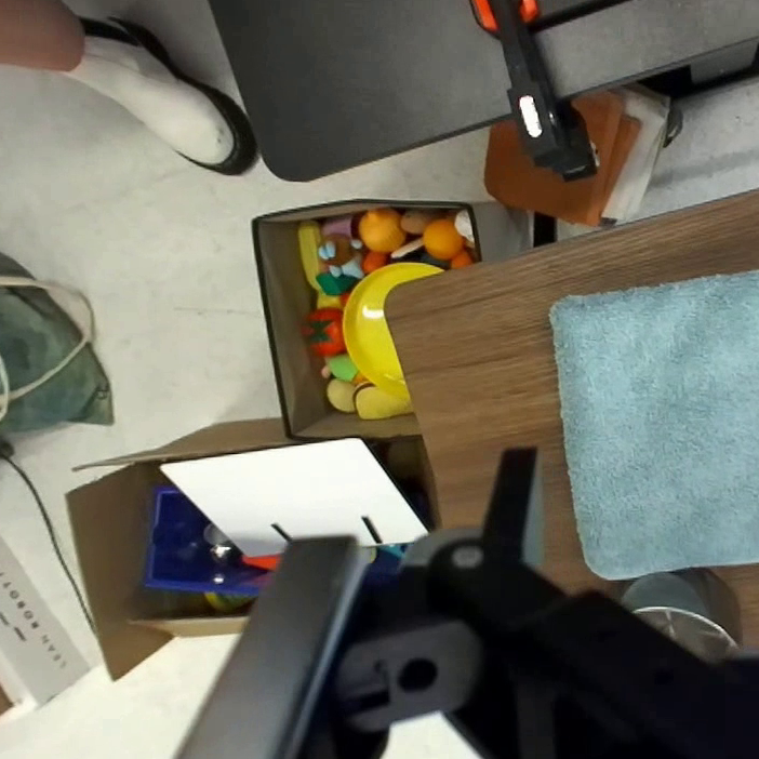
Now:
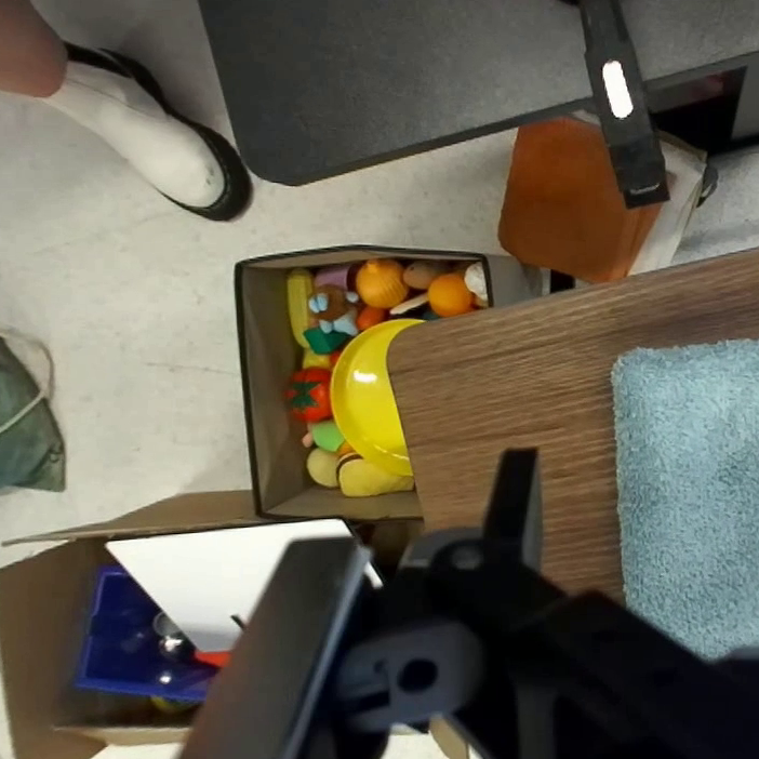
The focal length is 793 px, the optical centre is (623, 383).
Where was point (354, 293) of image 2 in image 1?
[358, 240]
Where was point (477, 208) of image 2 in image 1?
[465, 155]
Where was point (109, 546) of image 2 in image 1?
[163, 468]
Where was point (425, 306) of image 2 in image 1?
[421, 249]
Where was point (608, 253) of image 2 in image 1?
[584, 195]
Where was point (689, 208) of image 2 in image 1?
[655, 150]
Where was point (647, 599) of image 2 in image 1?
[583, 478]
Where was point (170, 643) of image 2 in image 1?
[220, 550]
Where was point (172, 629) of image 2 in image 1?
[221, 538]
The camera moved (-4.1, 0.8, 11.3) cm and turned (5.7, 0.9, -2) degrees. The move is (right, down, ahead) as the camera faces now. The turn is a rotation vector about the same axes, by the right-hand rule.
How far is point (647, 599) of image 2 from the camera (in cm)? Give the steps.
Same point in image 1: (583, 478)
Lens distortion: small
Without the rotation = (583, 478) rotated by (-5.7, -0.9, 2) degrees = (565, 558)
Parallax in x = 565 - 647 = -82 px
Pixels from centre = 565 - 623 = -58 px
Depth = (focal length * move right - pixels from centre * move ahead) / parallax = (793 * (-4.1) - (-58) * 11.3) / (-82) = (-3251.3 - (-655.4)) / (-82) = -2595.9 / (-82) = 31.7 cm
